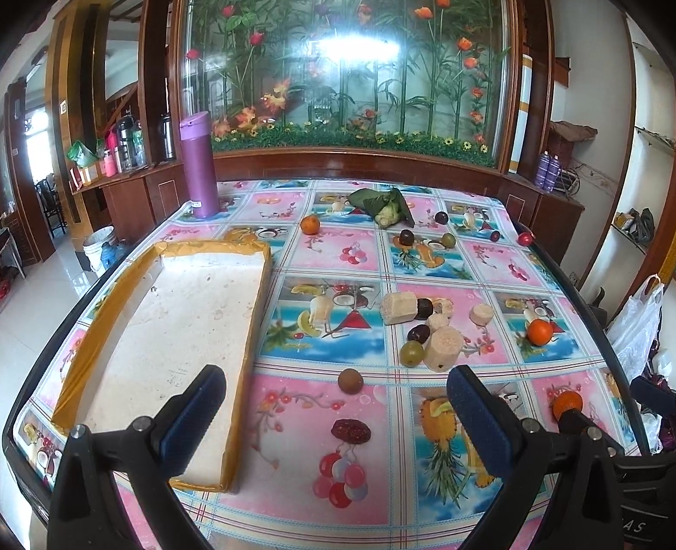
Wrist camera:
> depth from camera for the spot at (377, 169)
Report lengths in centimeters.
123.8 cm
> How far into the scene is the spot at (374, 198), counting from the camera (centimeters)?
48.3 cm
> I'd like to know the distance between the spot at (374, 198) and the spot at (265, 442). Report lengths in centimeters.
43.1 cm
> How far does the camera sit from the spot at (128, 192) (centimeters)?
114.0 cm
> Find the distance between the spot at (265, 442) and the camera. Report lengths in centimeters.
17.1 cm
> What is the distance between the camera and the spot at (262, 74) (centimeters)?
103.3 cm
